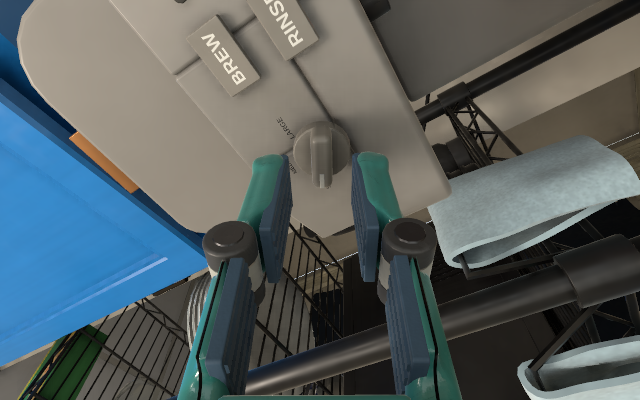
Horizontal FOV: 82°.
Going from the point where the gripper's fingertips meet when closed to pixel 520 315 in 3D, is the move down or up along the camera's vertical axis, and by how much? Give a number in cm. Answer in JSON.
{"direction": "down", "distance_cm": 7.6}

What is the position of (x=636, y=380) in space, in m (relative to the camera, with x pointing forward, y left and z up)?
(0.218, -0.187, -0.107)

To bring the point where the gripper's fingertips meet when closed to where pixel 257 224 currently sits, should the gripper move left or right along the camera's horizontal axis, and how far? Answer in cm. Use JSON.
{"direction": "left", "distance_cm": 2.0}

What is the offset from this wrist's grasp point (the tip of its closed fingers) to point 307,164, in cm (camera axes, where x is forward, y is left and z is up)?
(3.2, 0.6, 1.7)

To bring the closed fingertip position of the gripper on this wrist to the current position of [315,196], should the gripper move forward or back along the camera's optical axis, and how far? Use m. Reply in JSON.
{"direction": "forward", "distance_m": 0.052}

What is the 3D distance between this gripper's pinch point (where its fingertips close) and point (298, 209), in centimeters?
5.9

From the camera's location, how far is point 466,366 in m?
0.42

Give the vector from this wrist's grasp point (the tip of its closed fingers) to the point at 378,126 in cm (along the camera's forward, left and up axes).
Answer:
(2.9, -2.6, 3.4)

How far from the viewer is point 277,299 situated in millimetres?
562

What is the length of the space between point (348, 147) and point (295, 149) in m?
0.02

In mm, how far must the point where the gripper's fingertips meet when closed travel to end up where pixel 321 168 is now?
26

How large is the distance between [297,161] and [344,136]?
24 millimetres

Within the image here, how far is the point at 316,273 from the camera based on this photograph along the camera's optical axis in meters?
2.54

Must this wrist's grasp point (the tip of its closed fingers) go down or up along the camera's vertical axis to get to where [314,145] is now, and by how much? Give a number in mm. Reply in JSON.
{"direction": "up", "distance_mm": 23}

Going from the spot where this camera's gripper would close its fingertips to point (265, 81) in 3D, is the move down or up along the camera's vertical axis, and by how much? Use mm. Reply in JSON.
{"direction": "up", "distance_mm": 50}

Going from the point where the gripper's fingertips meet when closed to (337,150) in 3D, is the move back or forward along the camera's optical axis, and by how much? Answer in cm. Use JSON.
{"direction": "forward", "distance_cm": 2.7}

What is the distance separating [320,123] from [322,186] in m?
0.03

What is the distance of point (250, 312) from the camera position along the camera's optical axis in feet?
0.33

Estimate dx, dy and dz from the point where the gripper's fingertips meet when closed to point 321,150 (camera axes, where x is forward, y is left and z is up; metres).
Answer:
(0.016, 0.000, 0.021)

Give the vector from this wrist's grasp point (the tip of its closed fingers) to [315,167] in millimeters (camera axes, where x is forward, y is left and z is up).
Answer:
(21, 2, 15)
